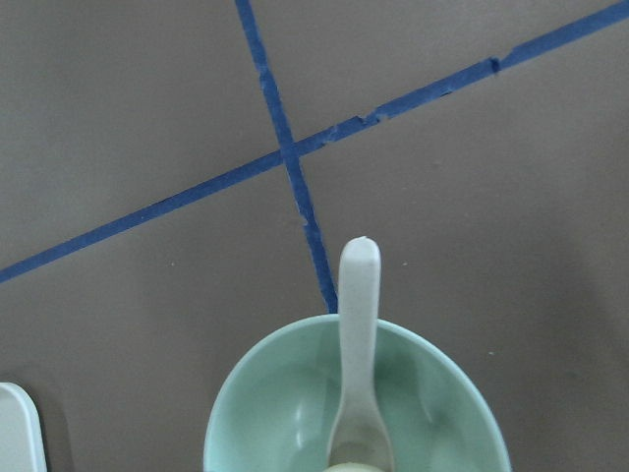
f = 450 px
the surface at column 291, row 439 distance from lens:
254 mm
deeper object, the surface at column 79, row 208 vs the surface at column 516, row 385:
the surface at column 79, row 208
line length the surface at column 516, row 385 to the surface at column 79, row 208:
314 mm
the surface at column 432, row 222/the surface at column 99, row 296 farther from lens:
the surface at column 99, row 296
